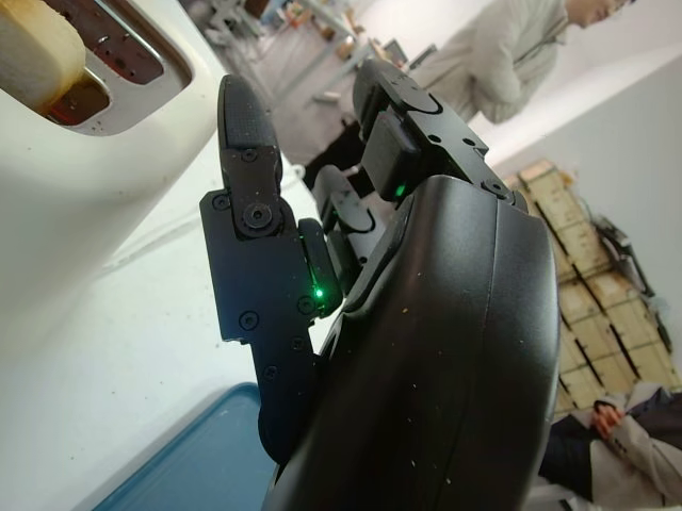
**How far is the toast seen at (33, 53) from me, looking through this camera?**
78 millimetres

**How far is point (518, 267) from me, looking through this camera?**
64 millimetres

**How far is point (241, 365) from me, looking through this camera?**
275 millimetres

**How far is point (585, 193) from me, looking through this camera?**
2498 millimetres

